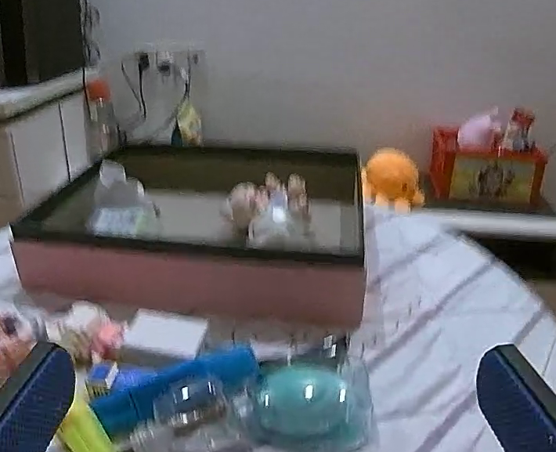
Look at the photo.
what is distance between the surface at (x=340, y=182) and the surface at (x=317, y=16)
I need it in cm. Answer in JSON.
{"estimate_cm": 100.7}
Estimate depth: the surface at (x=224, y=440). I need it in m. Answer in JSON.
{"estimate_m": 0.219}
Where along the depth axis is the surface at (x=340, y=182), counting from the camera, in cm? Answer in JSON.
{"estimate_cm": 51.9}
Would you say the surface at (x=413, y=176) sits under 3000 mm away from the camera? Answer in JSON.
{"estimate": true}
